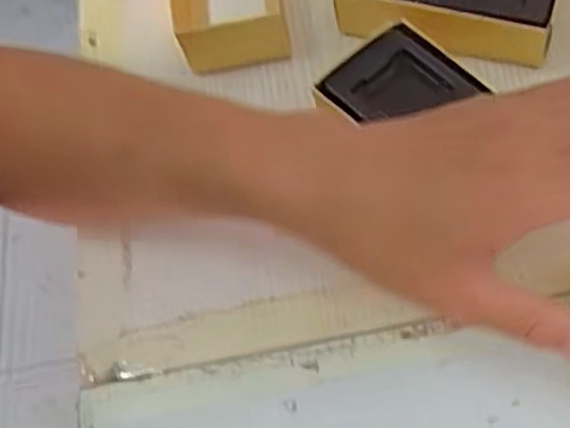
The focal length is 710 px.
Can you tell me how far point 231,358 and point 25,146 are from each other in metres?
0.125

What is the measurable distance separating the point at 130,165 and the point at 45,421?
1035 mm

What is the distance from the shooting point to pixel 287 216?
10.60 inches

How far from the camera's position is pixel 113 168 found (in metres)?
0.306

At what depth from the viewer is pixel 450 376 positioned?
292mm

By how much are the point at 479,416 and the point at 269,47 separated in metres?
0.220

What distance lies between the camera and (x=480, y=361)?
292 mm

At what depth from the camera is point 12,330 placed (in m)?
1.200

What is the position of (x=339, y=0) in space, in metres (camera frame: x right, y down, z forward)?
(0.030, -0.109, 0.381)

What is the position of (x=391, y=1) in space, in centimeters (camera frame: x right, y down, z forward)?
(5.5, -10.7, 37.0)

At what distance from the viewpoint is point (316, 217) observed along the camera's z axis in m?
0.261

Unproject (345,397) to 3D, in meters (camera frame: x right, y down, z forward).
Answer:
(0.026, 0.079, 0.298)

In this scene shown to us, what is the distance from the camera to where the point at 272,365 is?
31.3 cm

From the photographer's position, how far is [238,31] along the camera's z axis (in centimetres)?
38.0

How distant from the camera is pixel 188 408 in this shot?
0.311m
